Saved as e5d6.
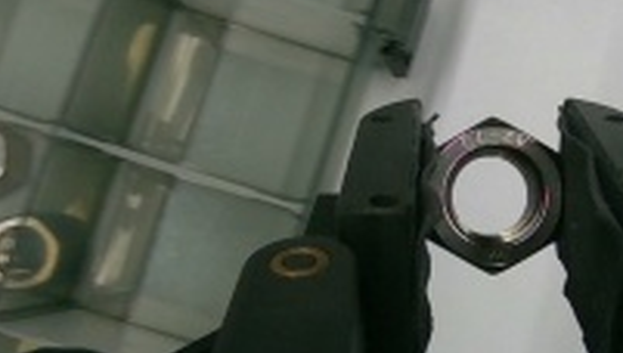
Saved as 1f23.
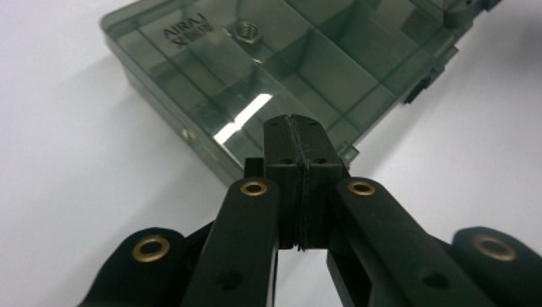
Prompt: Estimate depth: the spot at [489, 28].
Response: roughly 30.6 cm

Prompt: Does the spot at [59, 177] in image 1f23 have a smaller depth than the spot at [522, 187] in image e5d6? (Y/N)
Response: Y

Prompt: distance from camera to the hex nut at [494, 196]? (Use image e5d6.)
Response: roughly 19.8 cm

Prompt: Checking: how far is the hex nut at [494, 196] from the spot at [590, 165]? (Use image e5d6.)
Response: roughly 11.3 cm

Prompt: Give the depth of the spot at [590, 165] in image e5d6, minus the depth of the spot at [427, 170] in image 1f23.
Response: -12.6 cm

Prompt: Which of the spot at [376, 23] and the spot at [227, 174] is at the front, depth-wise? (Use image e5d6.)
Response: the spot at [376, 23]

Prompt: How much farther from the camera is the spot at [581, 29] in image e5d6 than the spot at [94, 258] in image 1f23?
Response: 5.0 cm

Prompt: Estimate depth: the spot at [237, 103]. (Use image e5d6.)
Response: roughly 21.3 cm

